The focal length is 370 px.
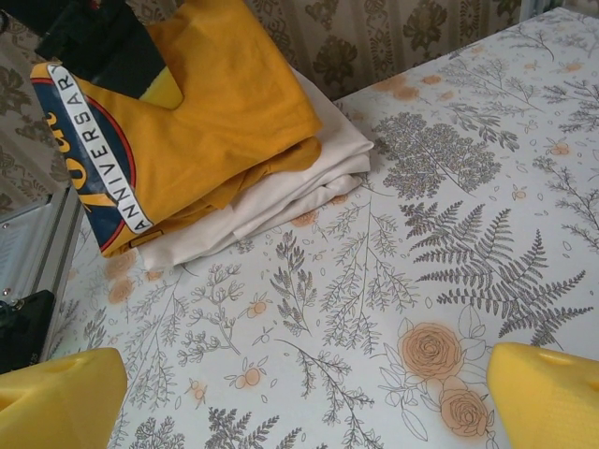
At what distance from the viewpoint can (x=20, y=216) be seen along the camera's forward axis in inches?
21.13

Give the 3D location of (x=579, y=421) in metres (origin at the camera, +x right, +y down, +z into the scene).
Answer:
(0.050, 0.036, 0.066)

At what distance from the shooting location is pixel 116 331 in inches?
13.29

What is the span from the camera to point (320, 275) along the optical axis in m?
0.314

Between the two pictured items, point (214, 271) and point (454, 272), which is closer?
point (454, 272)

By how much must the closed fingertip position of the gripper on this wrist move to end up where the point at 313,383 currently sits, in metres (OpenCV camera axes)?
(0.006, 0.076, 0.161)

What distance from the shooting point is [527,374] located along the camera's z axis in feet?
0.261

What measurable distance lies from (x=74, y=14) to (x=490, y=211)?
34.0 cm

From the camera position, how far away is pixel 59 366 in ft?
0.264

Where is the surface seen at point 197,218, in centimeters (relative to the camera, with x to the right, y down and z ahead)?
(-10.0, -0.6, 35.0)

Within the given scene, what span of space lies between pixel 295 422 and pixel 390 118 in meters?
0.339

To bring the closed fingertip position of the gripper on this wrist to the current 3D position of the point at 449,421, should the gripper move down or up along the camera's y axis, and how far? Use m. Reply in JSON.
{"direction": "down", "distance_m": 0.082}

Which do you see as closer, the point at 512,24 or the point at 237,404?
the point at 237,404

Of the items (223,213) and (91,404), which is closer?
(91,404)

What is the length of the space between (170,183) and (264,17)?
0.296m

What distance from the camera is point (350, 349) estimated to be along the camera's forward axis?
263 mm

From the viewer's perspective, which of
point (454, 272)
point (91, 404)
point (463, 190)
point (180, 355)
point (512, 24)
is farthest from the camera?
point (512, 24)

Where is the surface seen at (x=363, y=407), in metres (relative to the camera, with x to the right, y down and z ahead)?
(0.040, 0.119, 0.235)

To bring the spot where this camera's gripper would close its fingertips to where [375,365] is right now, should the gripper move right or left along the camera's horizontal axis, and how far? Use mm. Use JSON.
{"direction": "right", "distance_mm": 49}

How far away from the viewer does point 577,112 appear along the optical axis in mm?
350

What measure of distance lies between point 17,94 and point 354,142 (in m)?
0.432

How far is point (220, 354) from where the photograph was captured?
0.291 m

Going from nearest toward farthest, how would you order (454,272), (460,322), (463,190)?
1. (460,322)
2. (454,272)
3. (463,190)

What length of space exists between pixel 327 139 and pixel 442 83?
0.198 metres

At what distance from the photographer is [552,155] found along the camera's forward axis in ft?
1.065

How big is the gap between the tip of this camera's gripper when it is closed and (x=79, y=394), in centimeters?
5.1

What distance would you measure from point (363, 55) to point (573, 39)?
0.258m
